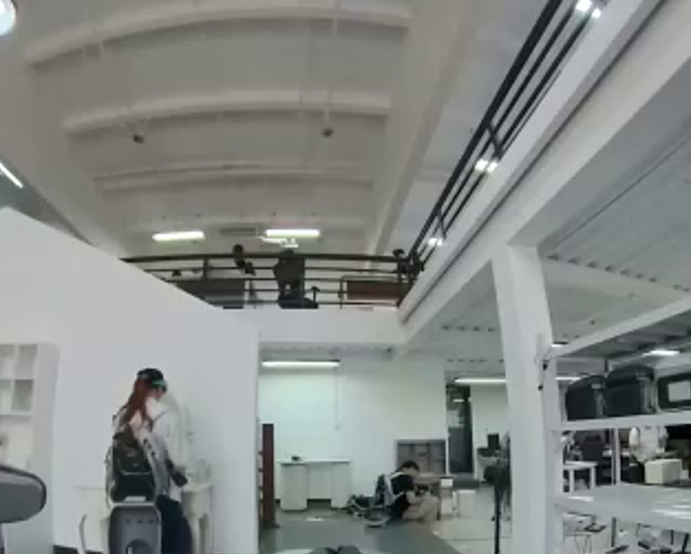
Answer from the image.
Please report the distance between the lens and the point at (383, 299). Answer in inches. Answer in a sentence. The point at (383, 299) is at a depth of 190.5 in.
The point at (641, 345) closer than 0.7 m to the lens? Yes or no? No
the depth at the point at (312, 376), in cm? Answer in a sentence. The depth of the point at (312, 376) is 495.5 cm.
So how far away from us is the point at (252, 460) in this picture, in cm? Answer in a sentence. In camera coordinates, the point at (252, 460) has a depth of 228.1 cm.
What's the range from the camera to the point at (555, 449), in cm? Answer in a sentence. The point at (555, 449) appears at a camera distance of 160.1 cm.
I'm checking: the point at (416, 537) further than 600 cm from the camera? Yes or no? No
